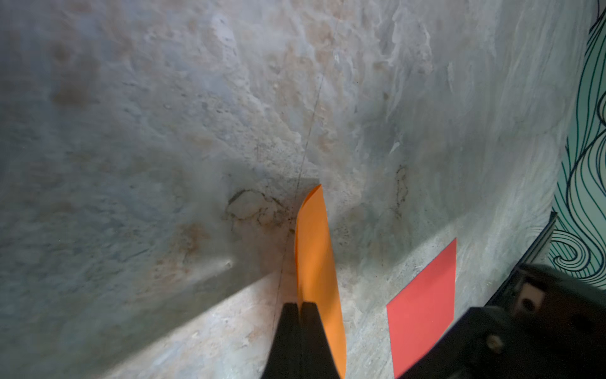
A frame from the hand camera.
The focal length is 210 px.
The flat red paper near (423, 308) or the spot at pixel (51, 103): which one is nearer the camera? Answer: The spot at pixel (51, 103).
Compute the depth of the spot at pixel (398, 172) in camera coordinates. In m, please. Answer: 0.158 meters.
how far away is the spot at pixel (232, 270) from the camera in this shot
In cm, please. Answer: 10.4 centimeters.
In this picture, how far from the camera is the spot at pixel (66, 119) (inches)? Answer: 2.7 inches.
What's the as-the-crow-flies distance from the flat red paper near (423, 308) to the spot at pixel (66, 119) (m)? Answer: 0.288 meters.
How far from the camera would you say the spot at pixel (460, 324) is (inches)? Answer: 4.5 inches.
